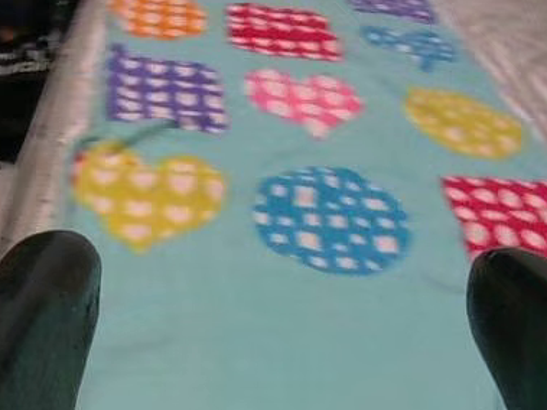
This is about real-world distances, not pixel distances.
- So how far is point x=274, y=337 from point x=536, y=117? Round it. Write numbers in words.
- Forty-seven centimetres.
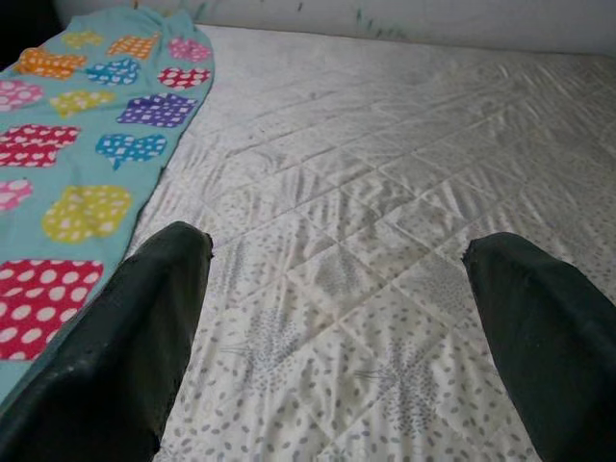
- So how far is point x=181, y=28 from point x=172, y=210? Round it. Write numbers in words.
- Seventy-seven centimetres.
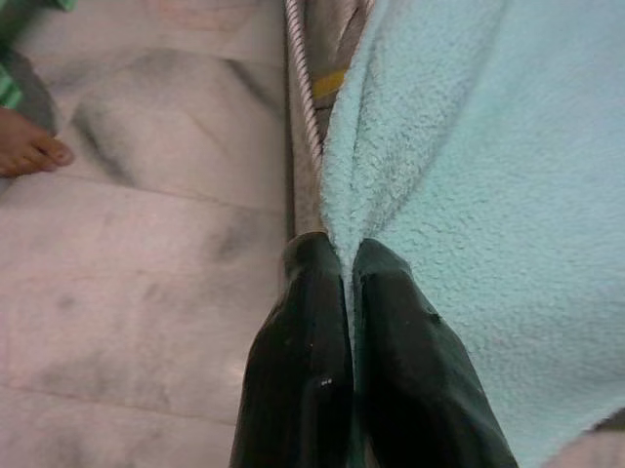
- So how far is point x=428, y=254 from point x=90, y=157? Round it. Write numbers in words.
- Sixty-eight centimetres.
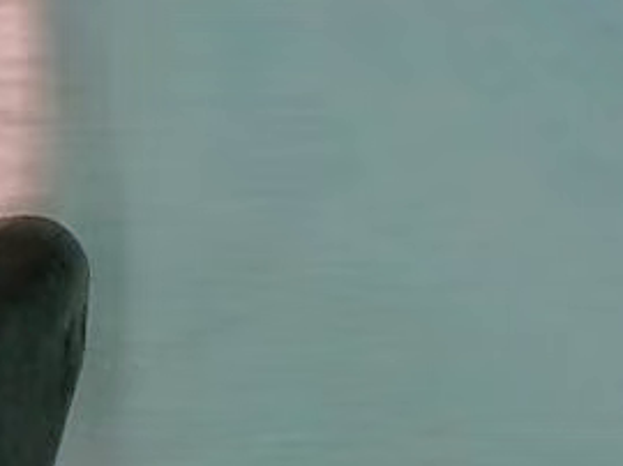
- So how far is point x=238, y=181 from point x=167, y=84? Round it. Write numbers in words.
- Three centimetres.
